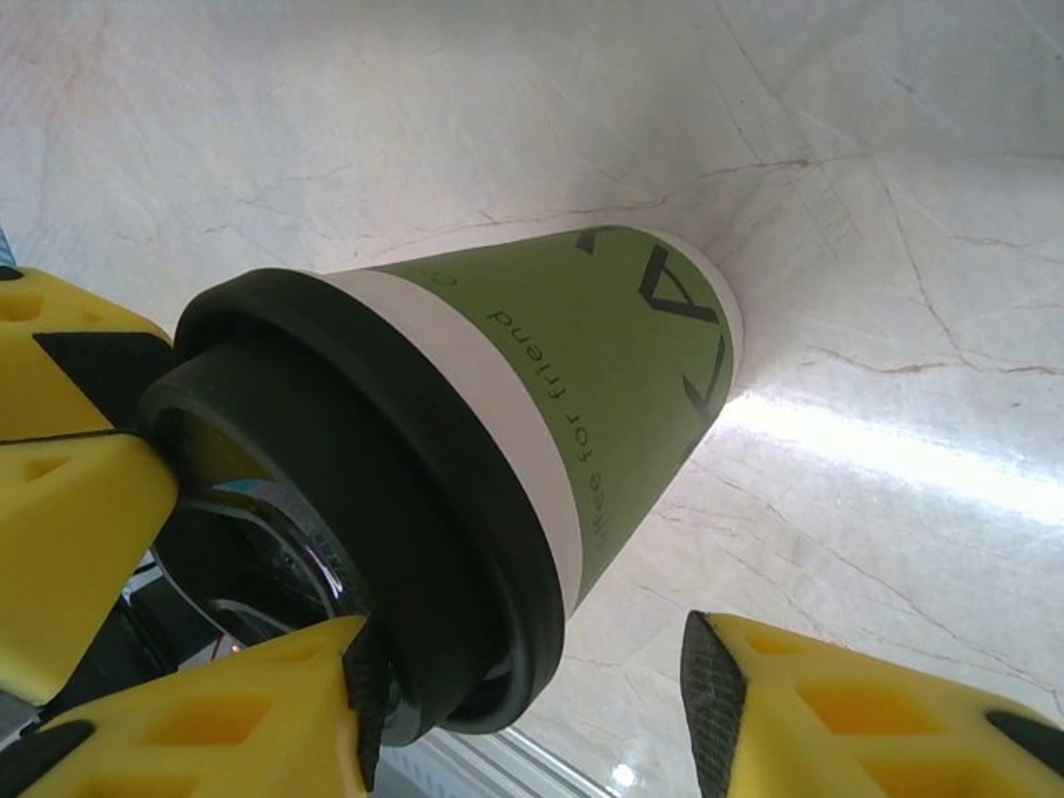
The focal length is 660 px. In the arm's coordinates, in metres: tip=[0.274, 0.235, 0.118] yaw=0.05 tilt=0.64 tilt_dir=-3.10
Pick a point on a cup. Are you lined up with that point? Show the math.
Cup: pixel (615, 366)
Going straight down, the gripper lands at: (534, 647)
Error right in the picture ≈ -0.011 m, after correcting for the viewing angle (in raw pixels, the point is right of the landing spot)
Error up in the picture ≈ 0.027 m
Picture right, in the arm's axes = (cos(yaw), sin(yaw)) = (cos(0.05), sin(0.05)) = (0.999, 0.050)
Picture up, in the arm's axes = (-sin(yaw), cos(yaw)) = (-0.050, 0.999)
Move = error right * picture right + error up * picture up = -0.011 * (0.999, 0.050) + 0.027 * (-0.050, 0.999) = (-0.012, 0.026) m
New position = tip + move = (0.274, 0.235) + (-0.012, 0.026) = (0.262, 0.261) m
Length of the move = sqrt((-0.012)^2 + 0.026^2) = 0.029 m
Lined up (within 0.02 m)? 0.029 >= 0.02, so no
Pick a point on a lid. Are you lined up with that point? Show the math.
Lid: pixel (383, 499)
Going straight down, the gripper lands at: (534, 647)
Error right in the picture ≈ -0.017 m
Error up in the picture ≈ 0.024 m
Picture right, in the arm's axes = (cos(yaw), sin(yaw)) = (cos(0.05), sin(0.05)) = (0.999, 0.050)
Picture up, in the arm's axes = (-sin(yaw), cos(yaw)) = (-0.050, 0.999)
Move = error right * picture right + error up * picture up = -0.017 * (0.999, 0.050) + 0.024 * (-0.050, 0.999) = (-0.018, 0.023) m
New position = tip + move = (0.274, 0.235) + (-0.018, 0.023) = (0.256, 0.258) m
Length of the move = sqrt((-0.018)^2 + 0.023^2) = 0.029 m
Lined up (within 0.02 m)? 0.029 >= 0.02, so no
